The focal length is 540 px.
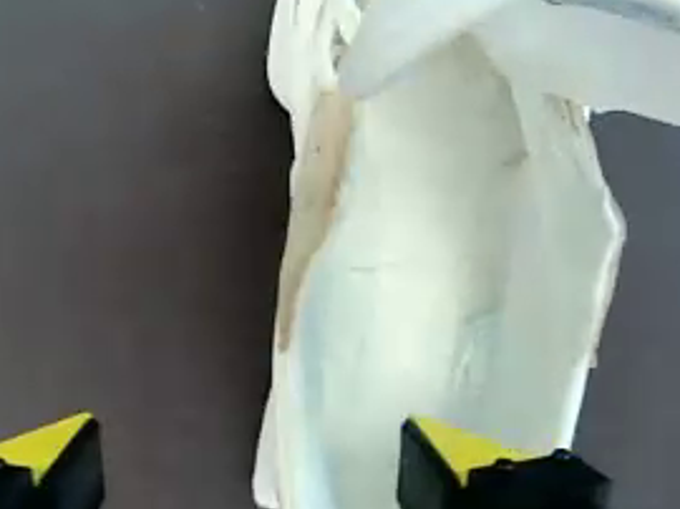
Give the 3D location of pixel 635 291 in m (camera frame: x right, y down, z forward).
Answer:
(0.146, 0.020, 0.233)

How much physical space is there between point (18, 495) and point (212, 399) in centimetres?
14.6

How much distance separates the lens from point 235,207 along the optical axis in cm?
21.3

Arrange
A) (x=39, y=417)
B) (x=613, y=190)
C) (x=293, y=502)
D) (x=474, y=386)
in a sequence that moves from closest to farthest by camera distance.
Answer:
1. (x=293, y=502)
2. (x=474, y=386)
3. (x=39, y=417)
4. (x=613, y=190)

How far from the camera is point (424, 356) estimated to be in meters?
0.181

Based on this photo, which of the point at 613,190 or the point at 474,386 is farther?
the point at 613,190

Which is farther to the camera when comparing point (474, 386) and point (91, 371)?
point (91, 371)

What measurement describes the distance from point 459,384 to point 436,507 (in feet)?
0.311

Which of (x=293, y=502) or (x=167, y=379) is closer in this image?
(x=293, y=502)

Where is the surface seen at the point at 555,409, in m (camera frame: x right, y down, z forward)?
(0.062, 0.044, 0.140)

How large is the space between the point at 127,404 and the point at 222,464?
4.7cm

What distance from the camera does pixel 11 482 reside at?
0.064 metres

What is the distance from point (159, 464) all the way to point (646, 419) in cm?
23.3

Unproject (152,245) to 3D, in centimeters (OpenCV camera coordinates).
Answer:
(-7.6, -0.3, 20.8)

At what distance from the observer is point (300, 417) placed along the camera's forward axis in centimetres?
12.4

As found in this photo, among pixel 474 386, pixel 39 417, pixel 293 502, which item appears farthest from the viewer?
pixel 39 417

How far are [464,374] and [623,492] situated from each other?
14.2cm

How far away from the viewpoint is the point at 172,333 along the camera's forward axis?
0.207 metres

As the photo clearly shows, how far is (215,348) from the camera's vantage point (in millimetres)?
209

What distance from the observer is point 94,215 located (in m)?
0.206

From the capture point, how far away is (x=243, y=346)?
0.690ft

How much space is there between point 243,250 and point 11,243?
10.4 cm

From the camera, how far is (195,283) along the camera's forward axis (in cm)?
21.0
